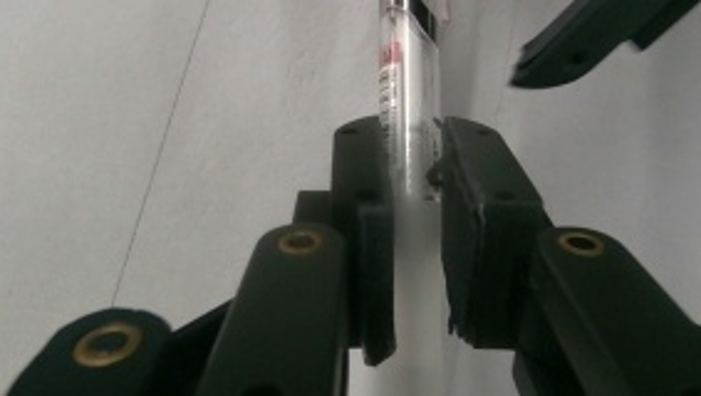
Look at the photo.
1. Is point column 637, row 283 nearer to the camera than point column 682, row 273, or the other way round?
point column 637, row 283
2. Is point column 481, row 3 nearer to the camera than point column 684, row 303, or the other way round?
point column 684, row 303
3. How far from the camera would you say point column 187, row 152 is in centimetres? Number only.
15.5
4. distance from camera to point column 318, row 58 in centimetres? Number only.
16.1
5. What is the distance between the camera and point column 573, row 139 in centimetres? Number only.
15.4
